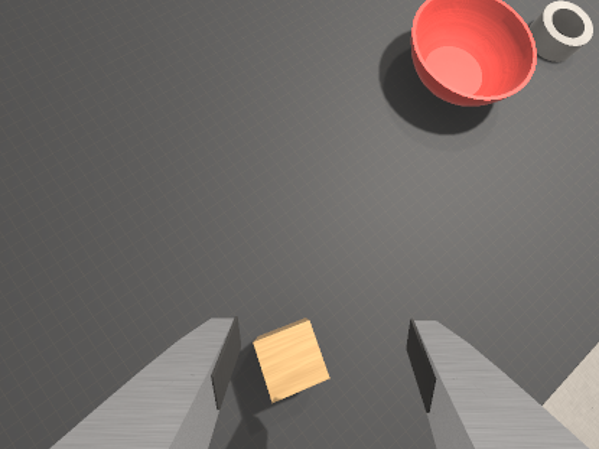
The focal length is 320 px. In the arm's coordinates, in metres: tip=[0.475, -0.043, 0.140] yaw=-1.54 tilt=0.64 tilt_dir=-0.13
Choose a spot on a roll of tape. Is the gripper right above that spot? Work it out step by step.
Roll of tape: at (566, 25)
Spot straight below the gripper: (308, 321)
Error right in the image: about 0.242 m
Error up in the image: about 0.271 m
Image right, in the arm's axes = (cos(yaw), sin(yaw)) = (cos(-1.54), sin(-1.54)) = (0.031, -1.000)
Image up, in the arm's axes = (-sin(yaw), cos(yaw)) = (1.000, 0.031)
Move = error right * image right + error up * image up = 0.242 * (0.031, -1.000) + 0.271 * (1.000, 0.031) = (0.279, -0.234) m
Target = tip + move = (0.475, -0.043) + (0.279, -0.234) = (0.754, -0.277) m
Distance to move = sqrt(0.279^2 + (-0.234)^2) = 0.364 m
Lined up (within 0.02 m)? 0.364 >= 0.02, so no
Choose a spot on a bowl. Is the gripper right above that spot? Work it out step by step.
Bowl: at (471, 48)
Spot straight below the gripper: (308, 321)
Error right in the image: about 0.143 m
Error up in the image: about 0.234 m
Image right, in the arm's axes = (cos(yaw), sin(yaw)) = (cos(-1.54), sin(-1.54)) = (0.031, -1.000)
Image up, in the arm's axes = (-sin(yaw), cos(yaw)) = (1.000, 0.031)
Move = error right * image right + error up * image up = 0.143 * (0.031, -1.000) + 0.234 * (1.000, 0.031) = (0.238, -0.136) m
Target = tip + move = (0.475, -0.043) + (0.238, -0.136) = (0.713, -0.179) m
Distance to move = sqrt(0.238^2 + (-0.136)^2) = 0.274 m
Lined up (within 0.02 m)? 0.274 >= 0.02, so no
